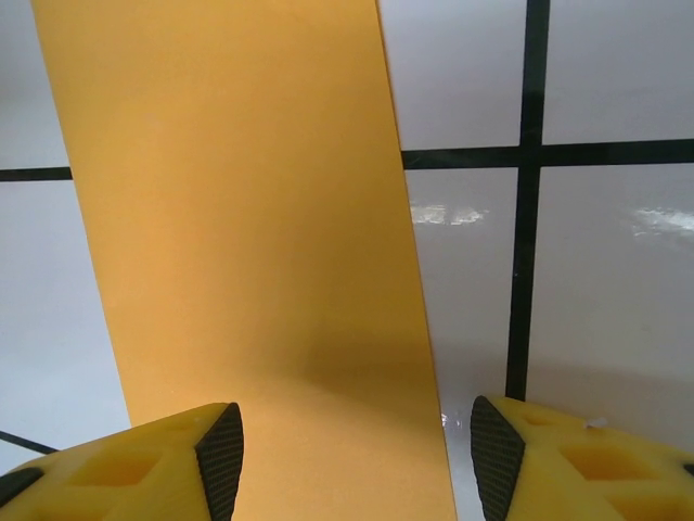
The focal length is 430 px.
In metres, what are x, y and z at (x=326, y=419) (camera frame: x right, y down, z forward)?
(-0.005, 0.039, 0.108)

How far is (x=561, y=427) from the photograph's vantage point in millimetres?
74

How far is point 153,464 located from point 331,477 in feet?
0.176

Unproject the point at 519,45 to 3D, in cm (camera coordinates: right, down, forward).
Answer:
(3.2, -4.0, 7.8)

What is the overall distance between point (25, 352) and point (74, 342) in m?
0.029

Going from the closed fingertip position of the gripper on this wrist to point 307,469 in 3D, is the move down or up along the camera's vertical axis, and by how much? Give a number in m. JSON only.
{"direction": "down", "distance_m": 0.020}

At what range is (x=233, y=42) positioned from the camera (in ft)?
0.328

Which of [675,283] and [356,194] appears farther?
[356,194]

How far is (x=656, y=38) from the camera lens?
7.0cm

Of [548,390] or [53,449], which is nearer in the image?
[548,390]

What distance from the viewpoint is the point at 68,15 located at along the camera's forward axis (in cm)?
11.9

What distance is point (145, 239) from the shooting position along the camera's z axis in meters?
0.121

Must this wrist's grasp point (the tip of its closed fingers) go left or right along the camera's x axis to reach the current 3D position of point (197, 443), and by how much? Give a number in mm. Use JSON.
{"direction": "left", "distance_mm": 27}

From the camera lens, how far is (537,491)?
0.205 ft

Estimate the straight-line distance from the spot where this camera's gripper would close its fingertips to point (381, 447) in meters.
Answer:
0.015

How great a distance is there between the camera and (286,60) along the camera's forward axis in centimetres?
9.6

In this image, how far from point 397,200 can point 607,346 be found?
5.0 cm

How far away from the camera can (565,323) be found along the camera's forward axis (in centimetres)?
8.3

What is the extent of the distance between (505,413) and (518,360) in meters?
0.012

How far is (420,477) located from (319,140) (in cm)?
8.1

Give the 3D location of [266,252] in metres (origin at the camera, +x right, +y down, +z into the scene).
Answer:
(-0.020, -0.003, 0.106)

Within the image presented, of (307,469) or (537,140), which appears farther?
(307,469)

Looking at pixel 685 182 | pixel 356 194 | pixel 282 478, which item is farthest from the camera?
pixel 282 478

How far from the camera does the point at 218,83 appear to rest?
103 millimetres

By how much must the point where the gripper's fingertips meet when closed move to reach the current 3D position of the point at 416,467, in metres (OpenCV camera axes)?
(0.014, 0.013, 0.007)

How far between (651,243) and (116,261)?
5.26 inches

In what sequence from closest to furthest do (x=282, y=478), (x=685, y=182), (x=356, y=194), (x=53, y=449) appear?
(x=685, y=182) < (x=356, y=194) < (x=282, y=478) < (x=53, y=449)
